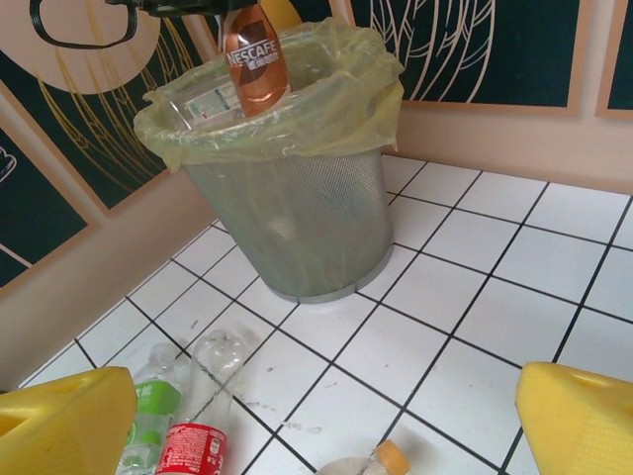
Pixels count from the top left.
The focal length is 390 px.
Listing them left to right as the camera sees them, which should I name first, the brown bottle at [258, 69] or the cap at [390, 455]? the brown bottle
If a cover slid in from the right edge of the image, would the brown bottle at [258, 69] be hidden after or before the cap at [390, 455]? after
